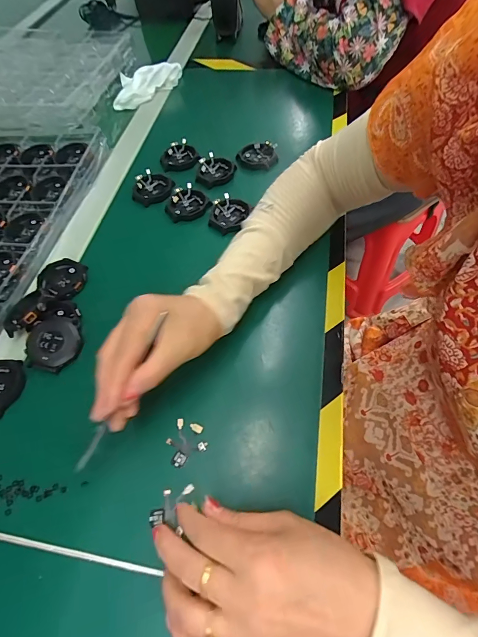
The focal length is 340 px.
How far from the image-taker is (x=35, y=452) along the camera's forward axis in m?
0.29

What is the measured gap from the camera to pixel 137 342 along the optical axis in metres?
0.25

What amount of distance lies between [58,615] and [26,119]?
679 millimetres

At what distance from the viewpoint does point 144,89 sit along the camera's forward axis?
0.57 m

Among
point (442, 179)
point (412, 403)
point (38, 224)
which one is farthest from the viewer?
point (38, 224)

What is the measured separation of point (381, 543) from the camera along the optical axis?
0.38 m

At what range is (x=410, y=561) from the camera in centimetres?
36.1

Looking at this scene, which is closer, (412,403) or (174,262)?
(412,403)

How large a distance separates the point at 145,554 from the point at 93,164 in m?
0.46

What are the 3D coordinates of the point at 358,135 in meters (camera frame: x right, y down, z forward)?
(0.106, -0.163, 0.306)

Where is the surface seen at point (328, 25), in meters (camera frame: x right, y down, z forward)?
(0.138, -0.455, 0.532)

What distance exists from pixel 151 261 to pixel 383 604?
1.255 feet

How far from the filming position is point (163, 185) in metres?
0.46

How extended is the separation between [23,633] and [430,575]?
476mm

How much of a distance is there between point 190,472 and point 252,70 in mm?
689

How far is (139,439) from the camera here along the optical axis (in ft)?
0.94

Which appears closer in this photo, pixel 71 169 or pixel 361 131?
pixel 361 131

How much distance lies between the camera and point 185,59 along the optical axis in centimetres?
65.4

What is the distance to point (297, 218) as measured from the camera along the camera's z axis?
1.095 feet

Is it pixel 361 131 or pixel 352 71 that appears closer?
pixel 361 131

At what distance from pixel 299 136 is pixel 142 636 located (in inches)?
31.13

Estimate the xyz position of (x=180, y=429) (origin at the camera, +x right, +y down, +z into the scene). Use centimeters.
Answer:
(-4.9, 9.3, 28.7)

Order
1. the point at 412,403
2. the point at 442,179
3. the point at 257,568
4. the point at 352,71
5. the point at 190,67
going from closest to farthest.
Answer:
1. the point at 257,568
2. the point at 442,179
3. the point at 412,403
4. the point at 352,71
5. the point at 190,67
